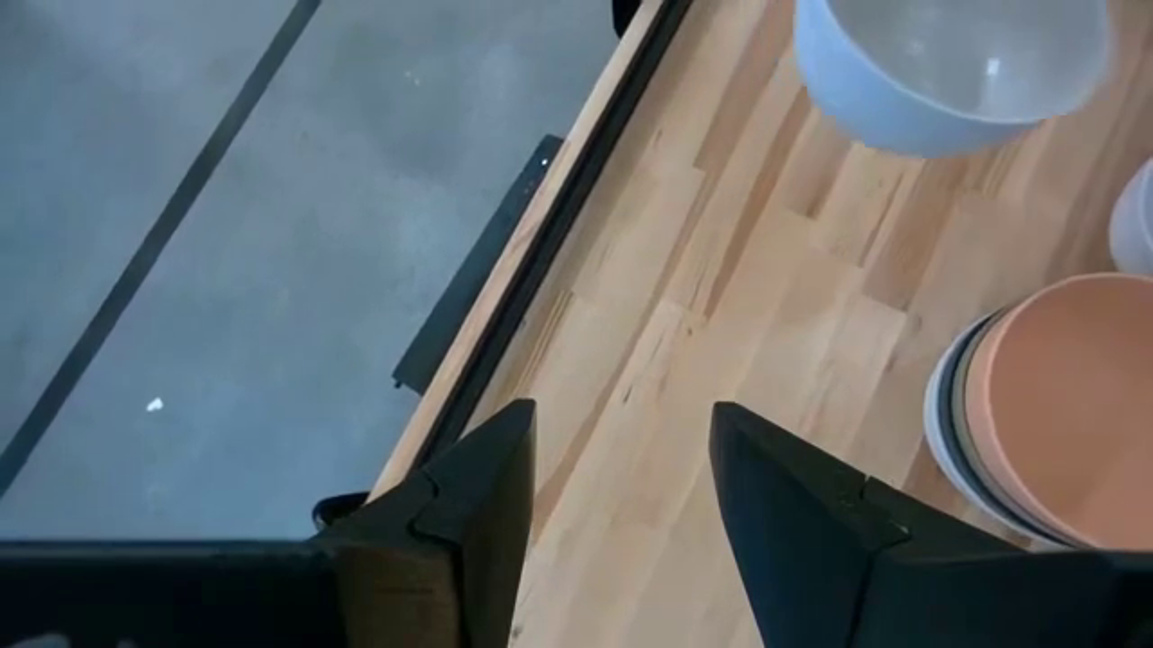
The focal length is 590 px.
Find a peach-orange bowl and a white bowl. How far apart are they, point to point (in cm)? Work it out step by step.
Peach-orange bowl: at (1058, 384), depth ≈ 31.9 cm
White bowl: at (934, 74), depth ≈ 31.4 cm
Difference in the image plane ≈ 18.4 cm
Depth difference = 31.9 - 31.4 = 0.5 cm
Straight-line distance = √(difference in the image plane² + depth difference²) = √(18.4² + 0.5²) = 18.4 cm
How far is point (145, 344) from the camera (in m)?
1.515
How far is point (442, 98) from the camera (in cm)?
156.6
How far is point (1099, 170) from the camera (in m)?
0.461
